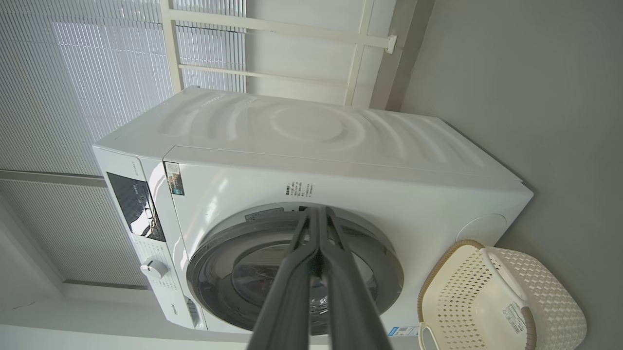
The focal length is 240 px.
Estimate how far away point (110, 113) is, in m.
1.365
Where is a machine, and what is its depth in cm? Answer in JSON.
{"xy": [316, 131], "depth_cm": 54.7}
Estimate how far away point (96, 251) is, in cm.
199.8
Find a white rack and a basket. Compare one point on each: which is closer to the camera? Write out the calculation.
White rack: at (272, 29), depth: about 107.4 cm
Basket: at (467, 291), depth: about 57.4 cm
Comparison: 57.4 < 107.4
Closer: basket
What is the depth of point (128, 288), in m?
2.225
